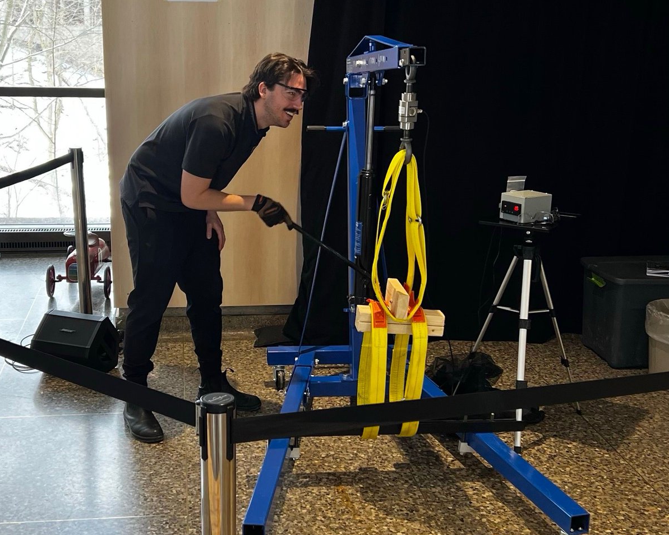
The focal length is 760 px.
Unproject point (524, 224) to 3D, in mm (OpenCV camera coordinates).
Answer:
(701, -159, 2807)

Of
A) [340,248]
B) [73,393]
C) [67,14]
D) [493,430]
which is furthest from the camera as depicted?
[67,14]

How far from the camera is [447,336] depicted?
13.2ft

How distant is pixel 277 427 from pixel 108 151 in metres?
2.65

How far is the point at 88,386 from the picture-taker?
5.28 feet

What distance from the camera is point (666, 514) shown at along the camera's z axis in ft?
7.91

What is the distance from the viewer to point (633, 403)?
3256mm

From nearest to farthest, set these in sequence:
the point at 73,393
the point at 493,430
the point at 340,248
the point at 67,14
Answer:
1. the point at 493,430
2. the point at 73,393
3. the point at 340,248
4. the point at 67,14

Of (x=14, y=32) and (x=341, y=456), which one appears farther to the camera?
(x=14, y=32)

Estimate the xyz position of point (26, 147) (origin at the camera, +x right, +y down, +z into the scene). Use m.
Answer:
(-2.10, -0.82, 5.17)

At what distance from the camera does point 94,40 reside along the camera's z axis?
4961mm

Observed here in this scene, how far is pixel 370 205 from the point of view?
2.79 meters

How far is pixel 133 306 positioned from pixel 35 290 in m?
2.06

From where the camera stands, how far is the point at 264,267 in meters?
4.09

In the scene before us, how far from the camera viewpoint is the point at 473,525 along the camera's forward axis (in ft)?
7.64

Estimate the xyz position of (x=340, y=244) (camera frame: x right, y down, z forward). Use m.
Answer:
(0.03, -0.12, 3.89)

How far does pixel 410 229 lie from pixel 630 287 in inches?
64.0

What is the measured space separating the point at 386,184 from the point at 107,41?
2.01 m

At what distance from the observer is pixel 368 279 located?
276 centimetres

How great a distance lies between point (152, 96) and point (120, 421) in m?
1.67

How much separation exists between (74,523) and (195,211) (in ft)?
3.88

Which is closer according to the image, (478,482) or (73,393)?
(478,482)

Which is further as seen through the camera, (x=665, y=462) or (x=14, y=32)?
(x=14, y=32)
